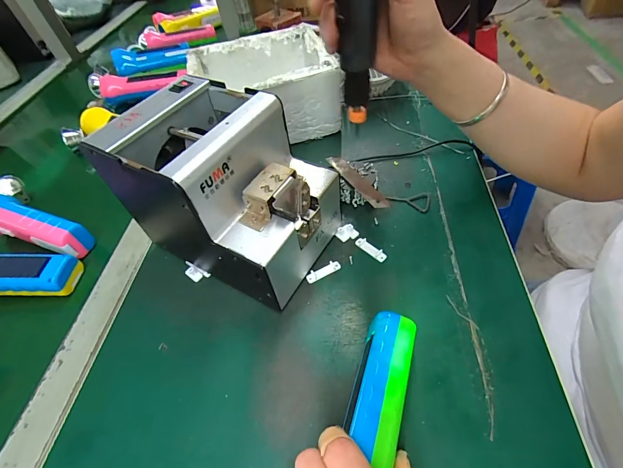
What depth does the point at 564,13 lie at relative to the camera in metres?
2.00

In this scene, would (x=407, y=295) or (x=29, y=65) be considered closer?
(x=407, y=295)

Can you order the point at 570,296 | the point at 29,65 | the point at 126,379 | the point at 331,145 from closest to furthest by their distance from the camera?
1. the point at 126,379
2. the point at 570,296
3. the point at 331,145
4. the point at 29,65

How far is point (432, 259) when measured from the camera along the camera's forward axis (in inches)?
13.09

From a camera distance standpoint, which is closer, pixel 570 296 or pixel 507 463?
pixel 507 463

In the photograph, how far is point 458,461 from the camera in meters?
0.23

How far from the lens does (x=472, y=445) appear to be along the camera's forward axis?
232 millimetres

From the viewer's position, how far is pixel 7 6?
679mm

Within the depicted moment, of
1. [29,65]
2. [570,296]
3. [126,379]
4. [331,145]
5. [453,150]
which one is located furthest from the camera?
[29,65]

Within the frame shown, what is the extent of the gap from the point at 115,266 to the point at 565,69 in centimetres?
225.7

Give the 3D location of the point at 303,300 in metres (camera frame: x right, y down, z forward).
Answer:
(-0.008, 0.065, 0.319)

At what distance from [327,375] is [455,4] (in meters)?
1.11

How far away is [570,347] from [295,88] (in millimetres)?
396

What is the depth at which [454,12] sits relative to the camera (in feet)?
3.17

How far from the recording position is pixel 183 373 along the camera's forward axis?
0.29 meters

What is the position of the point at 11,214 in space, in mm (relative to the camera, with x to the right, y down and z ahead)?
(-351, -23, 380)

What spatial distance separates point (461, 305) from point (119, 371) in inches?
12.35

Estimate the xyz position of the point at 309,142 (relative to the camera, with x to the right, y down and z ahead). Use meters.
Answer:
(-0.003, -0.135, 0.483)

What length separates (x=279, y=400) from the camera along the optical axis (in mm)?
265

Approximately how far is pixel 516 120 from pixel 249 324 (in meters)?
0.32

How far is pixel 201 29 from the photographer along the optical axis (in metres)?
0.73

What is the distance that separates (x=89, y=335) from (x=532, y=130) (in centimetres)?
47.1

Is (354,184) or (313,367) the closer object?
(313,367)
